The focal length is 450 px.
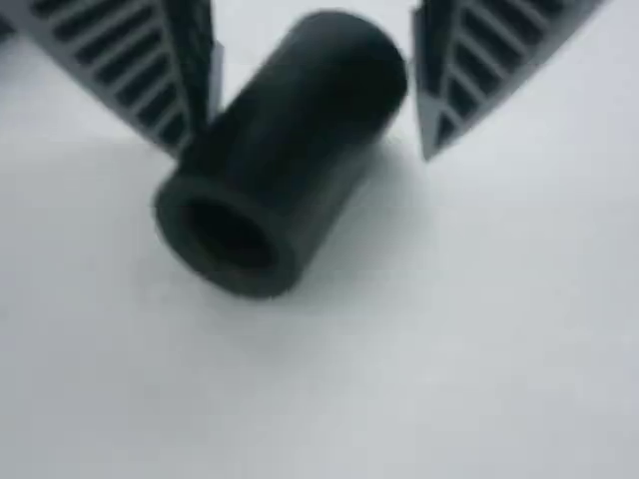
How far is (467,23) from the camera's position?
0.216 ft

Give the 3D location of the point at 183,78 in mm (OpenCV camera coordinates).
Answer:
(-24, -26, 73)

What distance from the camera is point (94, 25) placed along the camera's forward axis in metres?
0.06

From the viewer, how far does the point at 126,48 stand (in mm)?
67

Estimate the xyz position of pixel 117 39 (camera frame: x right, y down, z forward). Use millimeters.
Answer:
(-31, -29, 65)

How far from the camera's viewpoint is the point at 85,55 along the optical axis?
0.07m

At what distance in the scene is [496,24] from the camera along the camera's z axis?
0.214 ft

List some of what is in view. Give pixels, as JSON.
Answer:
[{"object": "sleeve", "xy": [280, 160]}]

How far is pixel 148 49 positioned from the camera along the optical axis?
0.223 ft

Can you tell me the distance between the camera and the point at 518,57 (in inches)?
2.63

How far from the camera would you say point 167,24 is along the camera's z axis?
0.07 m
